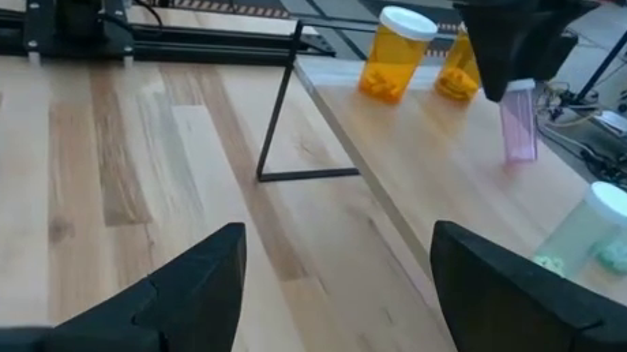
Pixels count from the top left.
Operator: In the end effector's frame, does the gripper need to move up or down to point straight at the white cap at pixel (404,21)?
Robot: up
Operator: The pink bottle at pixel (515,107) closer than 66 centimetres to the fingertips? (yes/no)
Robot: yes
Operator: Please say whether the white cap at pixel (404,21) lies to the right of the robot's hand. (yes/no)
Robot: yes
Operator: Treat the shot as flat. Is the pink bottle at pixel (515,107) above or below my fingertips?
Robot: above
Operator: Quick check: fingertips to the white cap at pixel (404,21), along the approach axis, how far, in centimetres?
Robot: around 25.9 centimetres
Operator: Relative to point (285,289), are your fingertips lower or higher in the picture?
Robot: higher
